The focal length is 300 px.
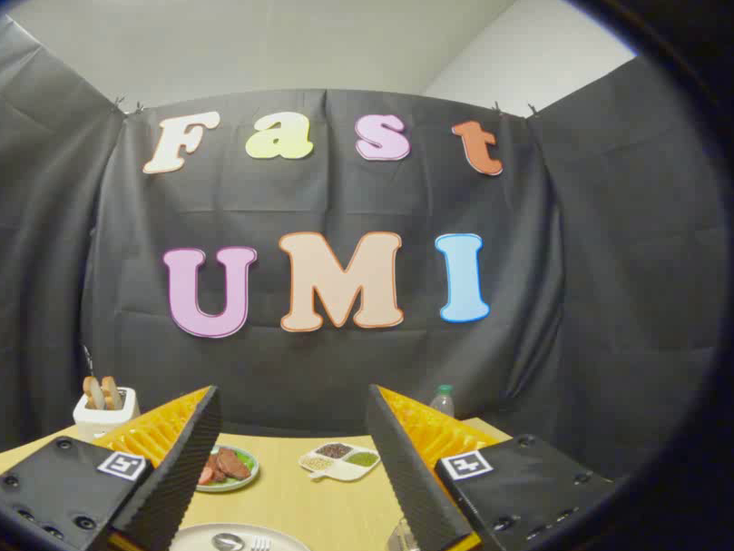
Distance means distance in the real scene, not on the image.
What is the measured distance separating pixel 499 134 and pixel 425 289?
32.99 inches

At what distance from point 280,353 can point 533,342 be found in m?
0.788

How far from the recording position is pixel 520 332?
85.5 cm

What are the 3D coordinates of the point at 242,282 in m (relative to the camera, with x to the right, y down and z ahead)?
(-0.354, 0.024, 0.800)

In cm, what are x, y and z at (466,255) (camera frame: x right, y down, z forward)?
(32.2, -7.2, 91.3)

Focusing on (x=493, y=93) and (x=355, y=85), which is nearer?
(x=493, y=93)

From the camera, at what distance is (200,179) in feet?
2.673

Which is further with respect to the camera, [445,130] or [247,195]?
[445,130]

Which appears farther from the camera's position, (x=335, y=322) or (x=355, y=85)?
(x=355, y=85)

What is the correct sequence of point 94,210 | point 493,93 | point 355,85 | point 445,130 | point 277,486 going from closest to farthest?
point 277,486, point 94,210, point 445,130, point 493,93, point 355,85

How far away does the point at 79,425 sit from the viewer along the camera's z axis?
27.4 cm

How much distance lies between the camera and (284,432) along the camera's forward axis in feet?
2.496

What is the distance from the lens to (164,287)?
753 millimetres

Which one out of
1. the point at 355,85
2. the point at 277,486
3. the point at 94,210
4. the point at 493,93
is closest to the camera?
the point at 277,486

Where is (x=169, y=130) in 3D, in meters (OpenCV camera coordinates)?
(-0.716, -0.660, 0.823)

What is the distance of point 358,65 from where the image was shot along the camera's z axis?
1.601 m

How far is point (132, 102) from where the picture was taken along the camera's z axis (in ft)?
3.329

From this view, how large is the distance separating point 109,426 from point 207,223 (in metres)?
0.711

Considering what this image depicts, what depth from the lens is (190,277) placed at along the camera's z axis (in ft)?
2.529

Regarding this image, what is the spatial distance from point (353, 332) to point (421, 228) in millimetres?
422

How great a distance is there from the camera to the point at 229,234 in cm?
81.5

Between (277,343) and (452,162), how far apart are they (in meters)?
0.910

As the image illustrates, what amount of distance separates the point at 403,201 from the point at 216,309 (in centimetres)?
69.1
